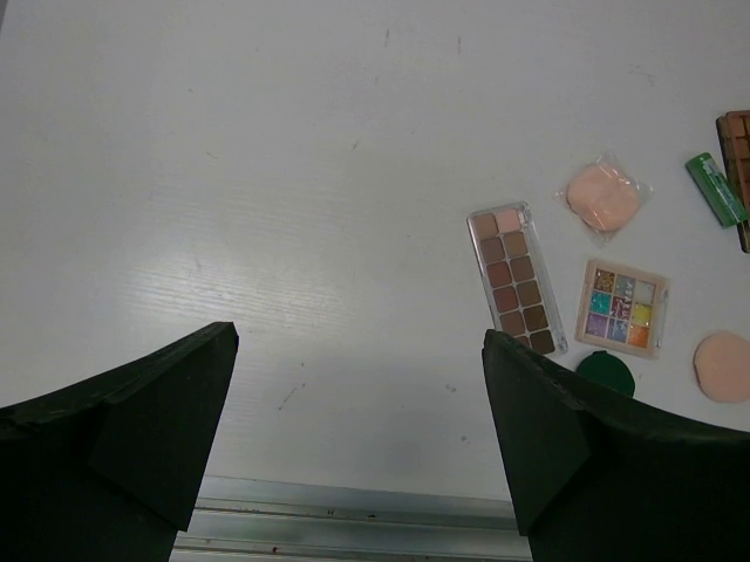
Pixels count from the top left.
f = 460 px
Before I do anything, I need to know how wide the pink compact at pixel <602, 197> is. 5.8 cm.
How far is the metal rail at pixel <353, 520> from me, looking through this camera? 35.3 cm.
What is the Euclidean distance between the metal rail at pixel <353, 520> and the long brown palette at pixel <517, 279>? 23.1 cm.
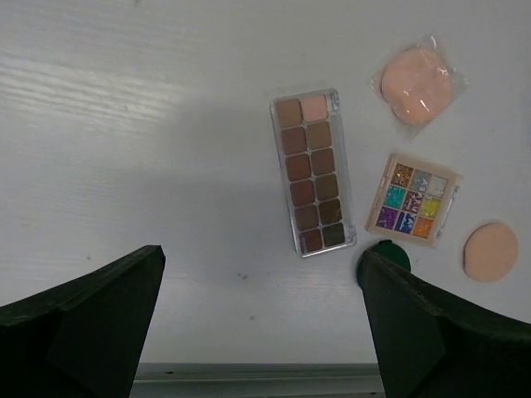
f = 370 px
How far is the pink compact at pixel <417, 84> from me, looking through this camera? 29.1 cm.
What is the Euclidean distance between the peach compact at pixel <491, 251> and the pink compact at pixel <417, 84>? 18.3 cm.
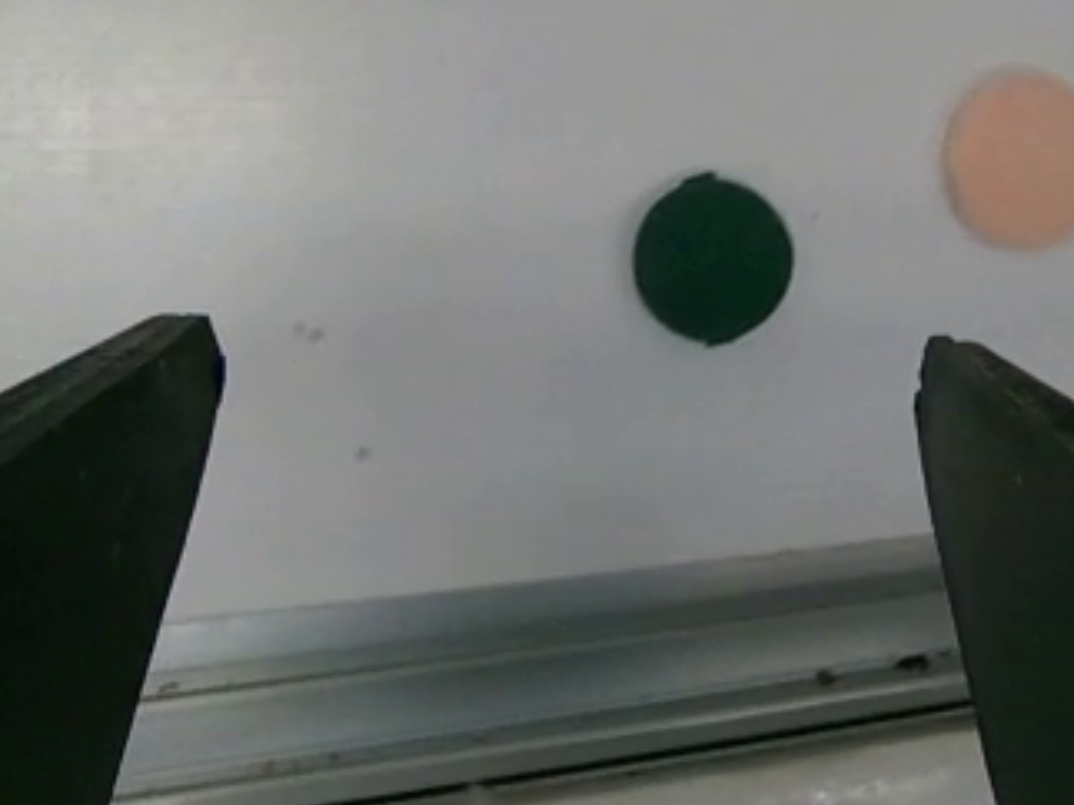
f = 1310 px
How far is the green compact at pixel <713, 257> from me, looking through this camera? 41.6 cm.
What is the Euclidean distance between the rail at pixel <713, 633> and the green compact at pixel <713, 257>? 12.5 cm.
